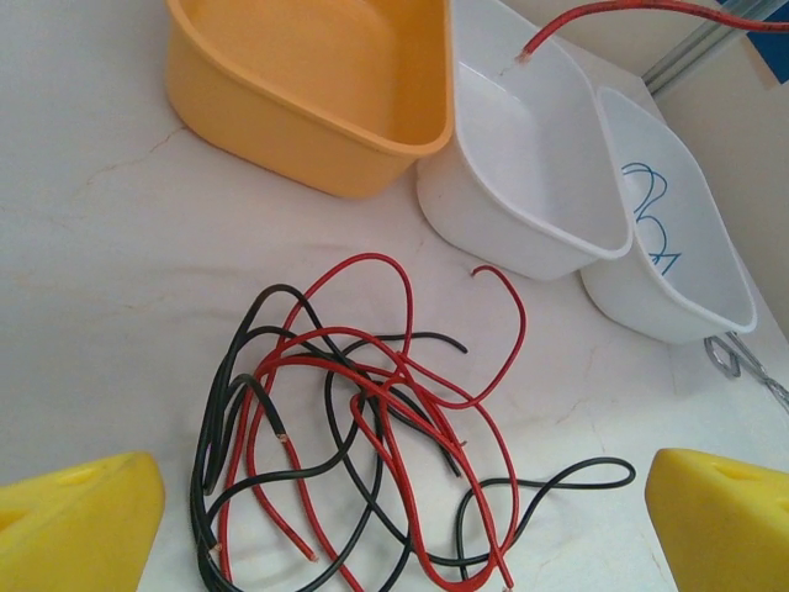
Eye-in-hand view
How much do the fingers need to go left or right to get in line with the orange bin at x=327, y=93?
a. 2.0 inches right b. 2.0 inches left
b.
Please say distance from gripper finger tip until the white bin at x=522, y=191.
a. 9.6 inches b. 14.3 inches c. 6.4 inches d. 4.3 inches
b.
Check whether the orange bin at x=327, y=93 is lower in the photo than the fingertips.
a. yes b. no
b.
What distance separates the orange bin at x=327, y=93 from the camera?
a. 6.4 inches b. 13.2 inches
b.
